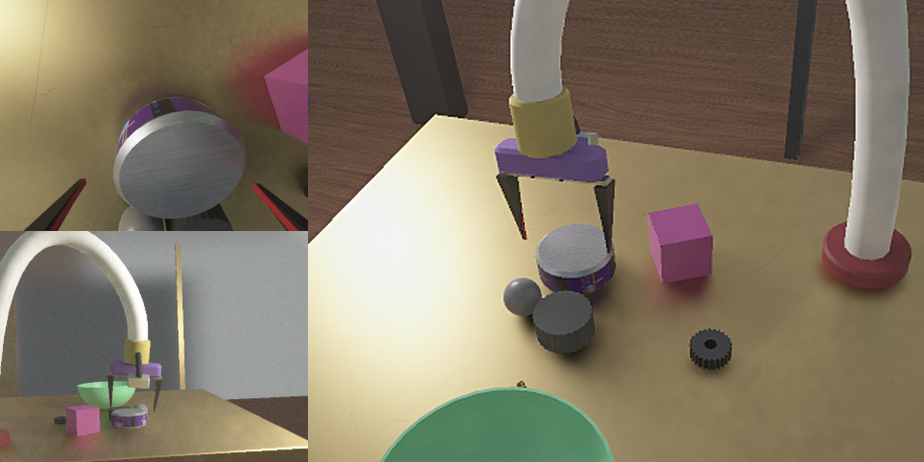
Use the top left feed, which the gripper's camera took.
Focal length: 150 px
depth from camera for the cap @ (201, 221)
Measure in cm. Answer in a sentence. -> The camera is 12 cm from the cap @ (201, 221).
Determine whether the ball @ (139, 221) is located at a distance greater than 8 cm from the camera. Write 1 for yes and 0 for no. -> 1
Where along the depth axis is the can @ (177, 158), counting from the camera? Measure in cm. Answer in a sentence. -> It's 8 cm away.
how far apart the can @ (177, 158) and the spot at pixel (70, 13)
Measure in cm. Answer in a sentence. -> They're about 10 cm apart.
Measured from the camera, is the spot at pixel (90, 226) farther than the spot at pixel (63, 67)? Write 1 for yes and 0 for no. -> 1
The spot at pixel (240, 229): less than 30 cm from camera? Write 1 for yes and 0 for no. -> 1
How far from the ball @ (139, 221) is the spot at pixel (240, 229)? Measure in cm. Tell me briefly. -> About 15 cm, straight-line.
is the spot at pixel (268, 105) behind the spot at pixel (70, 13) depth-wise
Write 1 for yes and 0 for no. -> 1
